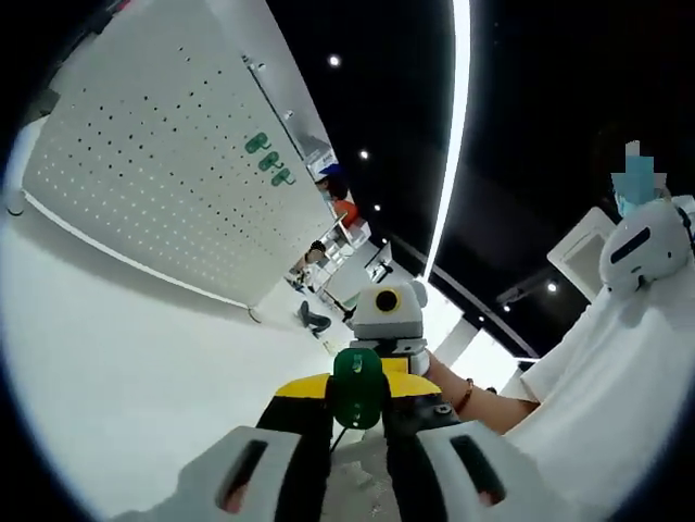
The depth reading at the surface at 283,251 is 59.8 cm.
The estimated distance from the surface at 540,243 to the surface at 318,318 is 287.6 cm.
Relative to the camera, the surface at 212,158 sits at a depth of 29.6 cm.
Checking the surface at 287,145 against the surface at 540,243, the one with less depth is the surface at 287,145.
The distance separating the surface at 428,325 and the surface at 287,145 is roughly 560.9 cm.
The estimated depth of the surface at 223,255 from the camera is 44.5 cm.
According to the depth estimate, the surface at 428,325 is 534.6 cm from the camera.
